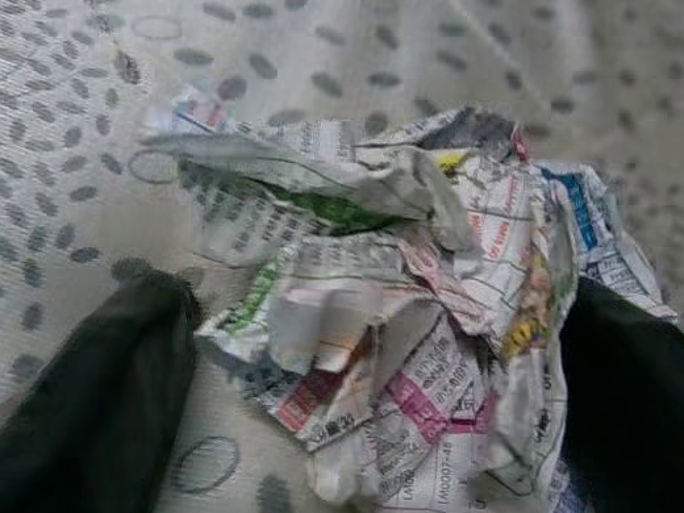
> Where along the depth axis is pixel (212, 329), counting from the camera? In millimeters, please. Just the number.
83
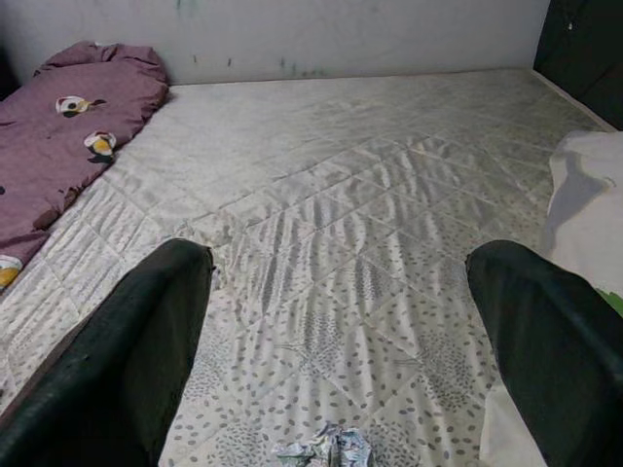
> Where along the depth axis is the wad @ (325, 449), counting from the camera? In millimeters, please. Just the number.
399
